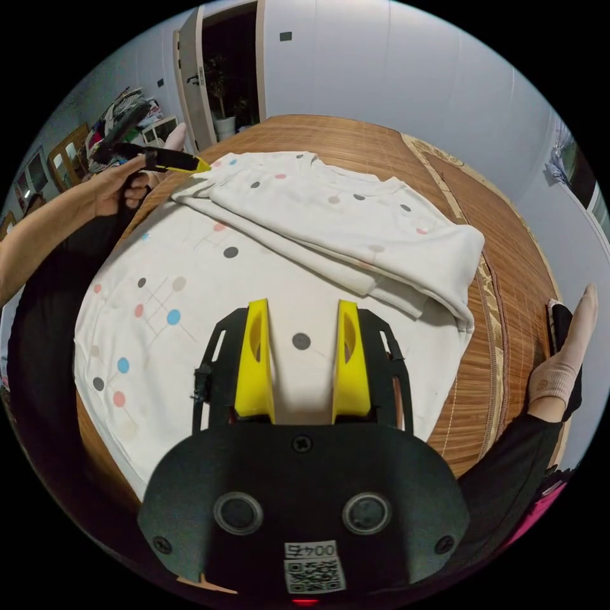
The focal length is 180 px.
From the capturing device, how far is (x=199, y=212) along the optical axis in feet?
0.822

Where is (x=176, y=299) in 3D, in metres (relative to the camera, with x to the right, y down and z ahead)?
(-0.158, -0.013, 0.181)

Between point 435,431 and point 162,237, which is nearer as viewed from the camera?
point 435,431

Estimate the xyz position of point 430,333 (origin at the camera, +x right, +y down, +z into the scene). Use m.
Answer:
(0.138, 0.026, 0.169)

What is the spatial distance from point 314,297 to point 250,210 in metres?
0.168

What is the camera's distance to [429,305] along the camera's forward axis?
0.181 metres

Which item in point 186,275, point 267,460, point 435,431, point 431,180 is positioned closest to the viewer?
point 267,460

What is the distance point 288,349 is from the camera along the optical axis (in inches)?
6.48

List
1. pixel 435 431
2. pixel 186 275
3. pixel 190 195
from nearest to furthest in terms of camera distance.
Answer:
pixel 435 431 < pixel 186 275 < pixel 190 195

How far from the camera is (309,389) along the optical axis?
15.0cm

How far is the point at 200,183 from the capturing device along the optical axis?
277 millimetres

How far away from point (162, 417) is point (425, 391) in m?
0.270

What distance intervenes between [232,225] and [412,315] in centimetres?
26.9

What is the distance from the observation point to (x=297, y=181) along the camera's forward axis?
281 millimetres

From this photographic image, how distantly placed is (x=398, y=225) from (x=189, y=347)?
33.1cm

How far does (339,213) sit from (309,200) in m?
0.053

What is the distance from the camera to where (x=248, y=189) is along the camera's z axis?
26.5 centimetres

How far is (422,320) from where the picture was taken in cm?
17.6

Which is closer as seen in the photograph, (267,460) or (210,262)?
(267,460)

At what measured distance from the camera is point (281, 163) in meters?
0.328

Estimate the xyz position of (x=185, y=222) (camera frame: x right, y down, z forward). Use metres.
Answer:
(-0.207, -0.150, 0.240)

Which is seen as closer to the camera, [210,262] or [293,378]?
[293,378]

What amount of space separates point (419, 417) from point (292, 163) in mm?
502
